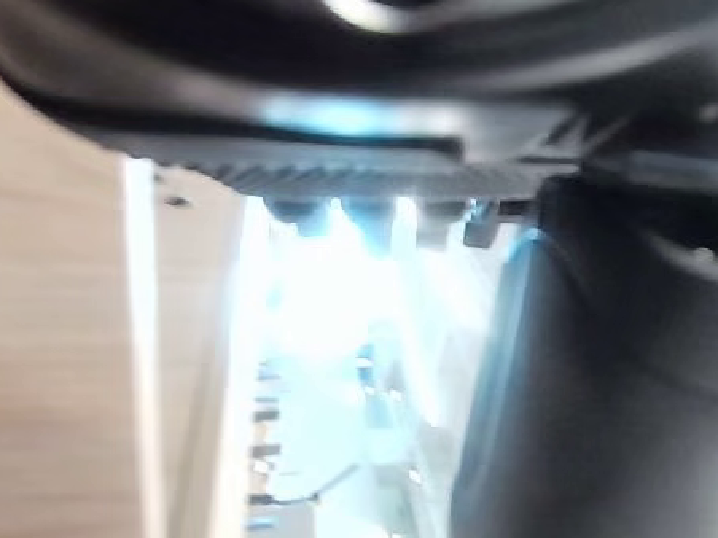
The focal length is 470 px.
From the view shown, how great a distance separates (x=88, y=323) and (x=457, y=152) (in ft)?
0.375

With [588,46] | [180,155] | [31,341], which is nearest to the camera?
[588,46]

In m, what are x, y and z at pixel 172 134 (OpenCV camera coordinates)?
(-0.022, -0.016, 0.061)

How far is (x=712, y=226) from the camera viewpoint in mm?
51

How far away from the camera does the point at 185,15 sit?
0.163 ft

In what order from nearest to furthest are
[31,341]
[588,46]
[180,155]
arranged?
[588,46] → [180,155] → [31,341]

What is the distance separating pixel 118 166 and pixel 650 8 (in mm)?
114

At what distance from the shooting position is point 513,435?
69mm

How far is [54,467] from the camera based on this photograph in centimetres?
14.5

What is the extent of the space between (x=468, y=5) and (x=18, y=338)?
136mm

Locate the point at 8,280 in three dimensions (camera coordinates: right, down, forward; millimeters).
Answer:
(-84, 3, 126)

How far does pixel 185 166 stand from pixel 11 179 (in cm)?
7.3

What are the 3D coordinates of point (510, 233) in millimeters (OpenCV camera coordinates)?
(26, -6, 79)

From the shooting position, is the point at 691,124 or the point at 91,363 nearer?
the point at 691,124

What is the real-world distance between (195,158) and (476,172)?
0.038m

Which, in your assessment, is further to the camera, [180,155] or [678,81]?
[180,155]

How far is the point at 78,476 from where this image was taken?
148 mm

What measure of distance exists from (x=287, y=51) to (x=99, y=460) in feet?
0.464

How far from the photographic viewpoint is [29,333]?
0.431 ft

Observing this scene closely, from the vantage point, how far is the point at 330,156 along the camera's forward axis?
0.062 metres

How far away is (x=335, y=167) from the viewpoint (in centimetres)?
6.7

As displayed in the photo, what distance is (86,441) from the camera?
0.144 m

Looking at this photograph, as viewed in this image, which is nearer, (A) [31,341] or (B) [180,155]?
(B) [180,155]
